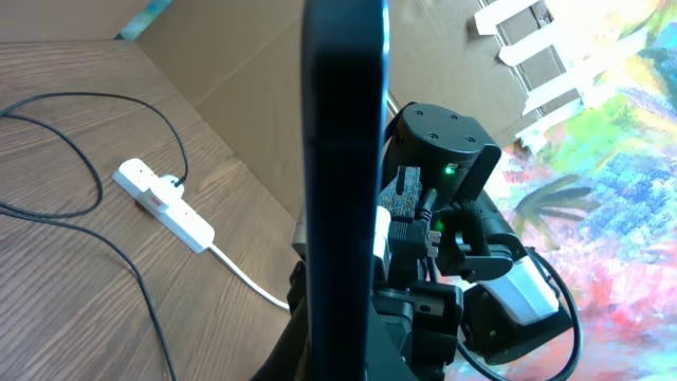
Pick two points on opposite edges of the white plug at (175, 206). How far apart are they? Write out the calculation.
True span ≈ 20.5 cm
Opposite edges: (125, 162), (213, 240)
Span in pixels = √((213 - 125)² + (240 - 162)²) = 118 px
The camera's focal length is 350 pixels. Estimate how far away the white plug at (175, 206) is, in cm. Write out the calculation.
Depth = focal length · true span / span in pixels = 350 · 20.5 / 118 = 60.8 cm
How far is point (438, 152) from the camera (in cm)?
20.8
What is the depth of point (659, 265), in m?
1.10
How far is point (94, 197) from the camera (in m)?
0.53
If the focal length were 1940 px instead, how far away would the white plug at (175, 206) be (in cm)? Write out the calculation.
Depth = focal length · true span / span in pixels = 1940 · 20.5 / 118 = 337.0 cm
